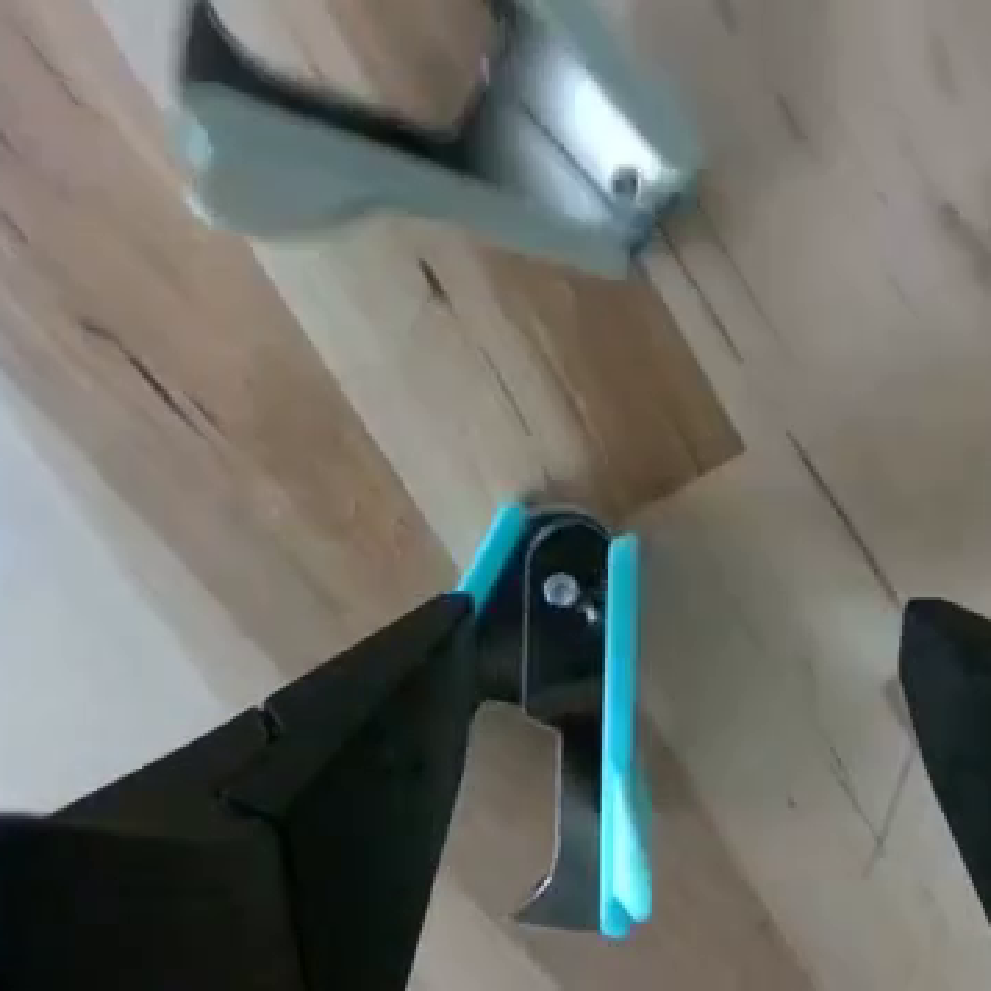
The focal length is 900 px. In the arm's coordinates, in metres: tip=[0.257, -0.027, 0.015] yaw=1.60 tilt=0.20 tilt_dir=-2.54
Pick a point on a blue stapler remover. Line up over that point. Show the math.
Blue stapler remover: pixel (564, 698)
Where the gripper would land: (701, 607)
Offset right in the picture ≈ -0.018 m
Offset up in the picture ≈ -0.010 m
Picture right, in the arm's axes = (cos(yaw), sin(yaw)) = (cos(1.60), sin(1.60)) = (-0.029, 1.000)
Picture up, in the arm's axes = (-sin(yaw), cos(yaw)) = (-1.000, -0.029)
Move = offset right × picture right + offset up × picture up = -0.018 × (-0.029, 1.000) + (-0.010) × (-1.000, -0.029) = (0.011, -0.018) m
Goal = tip + move = (0.257, -0.027) + (0.011, -0.018) = (0.268, -0.045) m
Distance to move = √(0.011² + (-0.018)²) = 0.021 m
Already lined up (within 0.02 m)? 0.021 ≥ 0.02, so no
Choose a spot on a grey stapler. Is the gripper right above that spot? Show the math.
Grey stapler: pixel (426, 131)
Where the gripper would land: (701, 607)
Offset right in the picture ≈ -0.030 m
Offset up in the picture ≈ 0.061 m
Picture right, in the arm's axes = (cos(yaw), sin(yaw)) = (cos(1.60), sin(1.60)) = (-0.029, 1.000)
Picture up, in the arm's axes = (-sin(yaw), cos(yaw)) = (-1.000, -0.029)
Move = offset right × picture right + offset up × picture up = -0.030 × (-0.029, 1.000) + 0.061 × (-1.000, -0.029) = (-0.060, -0.032) m
Goal = tip + move = (0.257, -0.027) + (-0.060, -0.032) = (0.197, -0.059) m
Distance to move = √((-0.060)² + (-0.032)²) = 0.068 m
Lined up (within 0.02 m)? 0.068 ≥ 0.02, so no
